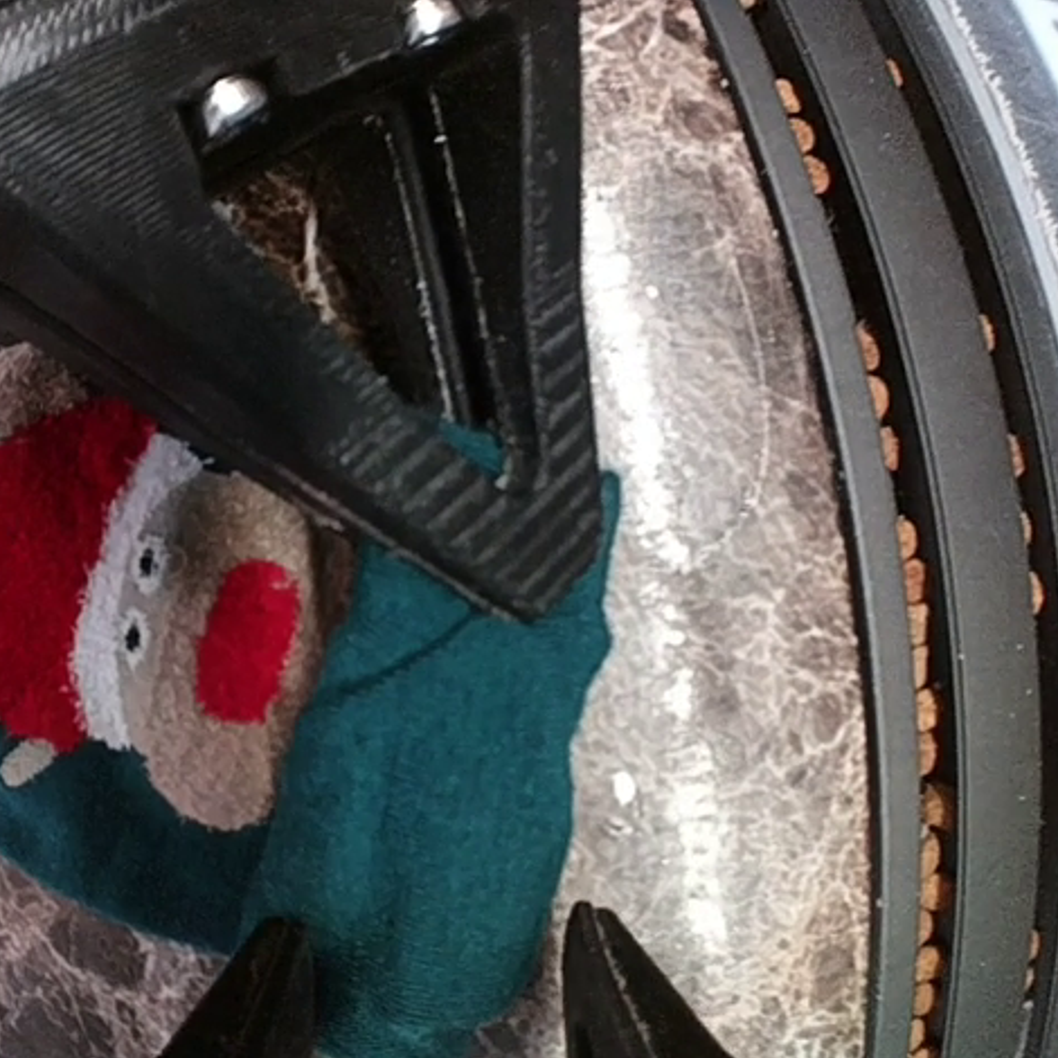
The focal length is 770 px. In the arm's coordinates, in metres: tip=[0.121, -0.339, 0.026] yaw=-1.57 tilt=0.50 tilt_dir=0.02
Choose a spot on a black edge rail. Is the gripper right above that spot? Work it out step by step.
Black edge rail: pixel (872, 514)
Where the gripper would land: (436, 941)
Offset right in the image ≈ 0.071 m
Offset up in the image ≈ 0.056 m
Image right, in the arm's axes = (cos(yaw), sin(yaw)) = (cos(-1.57), sin(-1.57)) = (0.001, -1.000)
Image up, in the arm's axes = (-sin(yaw), cos(yaw)) = (1.000, 0.001)
Move = offset right × image right + offset up × image up = 0.071 × (0.001, -1.000) + 0.056 × (1.000, 0.001) = (0.056, -0.071) m
Target = tip + move = (0.121, -0.339) + (0.056, -0.071) = (0.177, -0.410) m
Distance to move = √(0.056² + (-0.071)²) = 0.090 m
Lined up (within 0.02 m)? 0.090 ≥ 0.02, so no
